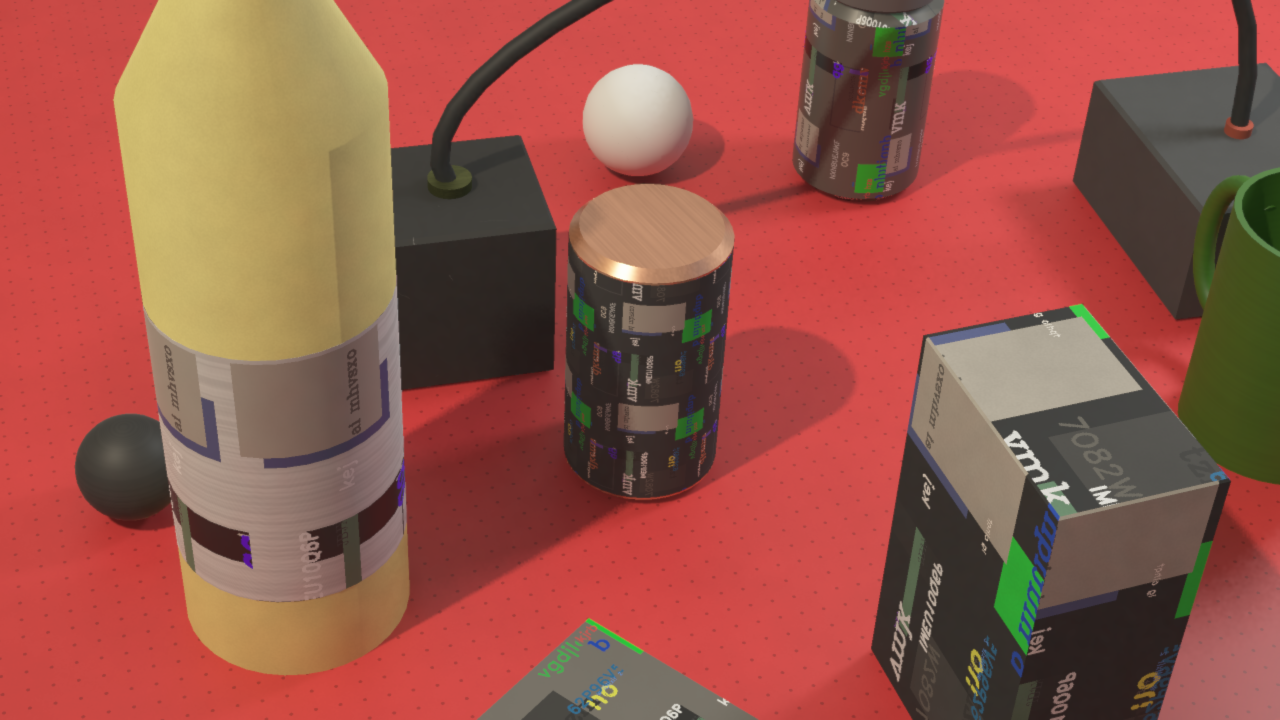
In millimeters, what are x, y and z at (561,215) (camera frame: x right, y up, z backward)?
(-40, 73, -1010)

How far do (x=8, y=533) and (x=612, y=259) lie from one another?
27.4 centimetres

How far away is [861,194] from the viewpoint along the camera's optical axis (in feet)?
3.349

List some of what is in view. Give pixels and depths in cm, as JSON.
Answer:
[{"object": "ball", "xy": [124, 467], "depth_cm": 80.0}, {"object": "can", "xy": [645, 339], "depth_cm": 79.1}]

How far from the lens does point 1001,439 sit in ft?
2.127

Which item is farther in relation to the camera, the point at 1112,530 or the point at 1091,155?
the point at 1091,155

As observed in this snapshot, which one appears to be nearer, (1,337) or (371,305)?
(371,305)

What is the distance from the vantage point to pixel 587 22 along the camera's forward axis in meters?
1.162

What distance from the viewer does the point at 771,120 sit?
1.088 m

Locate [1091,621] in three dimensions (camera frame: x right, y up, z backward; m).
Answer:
(0.148, -0.086, -0.659)

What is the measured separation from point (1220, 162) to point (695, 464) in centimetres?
30.9

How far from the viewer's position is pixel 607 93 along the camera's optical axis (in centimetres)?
100.8

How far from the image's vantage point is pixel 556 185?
1.031 metres

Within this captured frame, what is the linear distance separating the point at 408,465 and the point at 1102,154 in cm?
39.5

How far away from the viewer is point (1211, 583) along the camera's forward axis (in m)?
0.826

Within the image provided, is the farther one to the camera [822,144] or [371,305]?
[822,144]

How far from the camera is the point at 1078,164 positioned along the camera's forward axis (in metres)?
1.041

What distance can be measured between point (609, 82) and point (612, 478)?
0.256m
